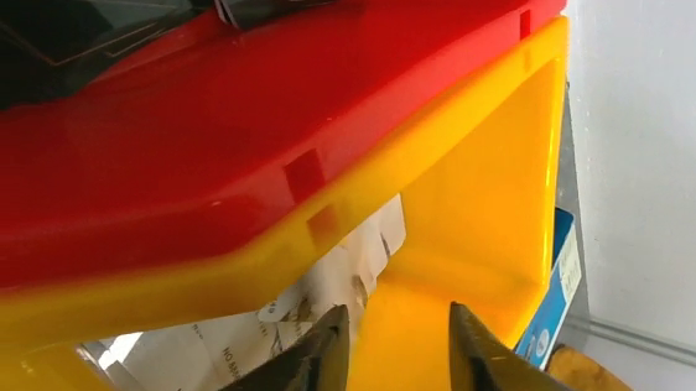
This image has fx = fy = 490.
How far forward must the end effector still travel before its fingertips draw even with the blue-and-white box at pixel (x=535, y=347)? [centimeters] 14 cm
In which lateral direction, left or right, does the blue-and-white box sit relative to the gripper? Right
